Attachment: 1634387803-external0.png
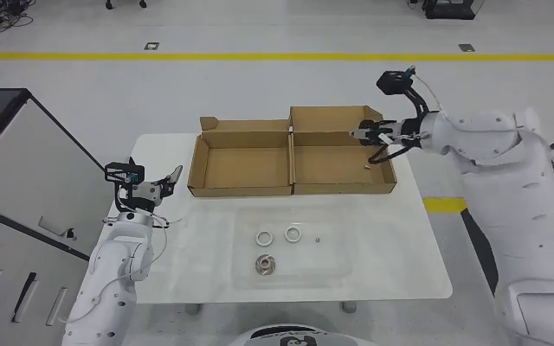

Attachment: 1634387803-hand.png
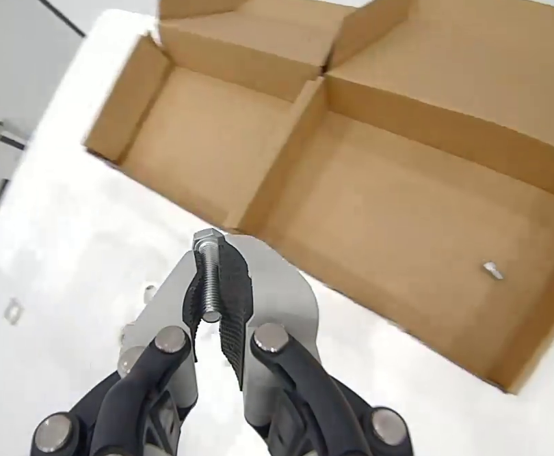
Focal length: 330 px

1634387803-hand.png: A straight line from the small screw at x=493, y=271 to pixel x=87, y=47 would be 83.0cm long.
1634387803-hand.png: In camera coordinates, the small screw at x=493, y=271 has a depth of 35.6cm.
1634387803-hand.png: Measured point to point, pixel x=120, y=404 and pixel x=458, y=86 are 43.4cm apart.
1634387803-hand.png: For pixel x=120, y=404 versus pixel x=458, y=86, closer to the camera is pixel x=120, y=404.
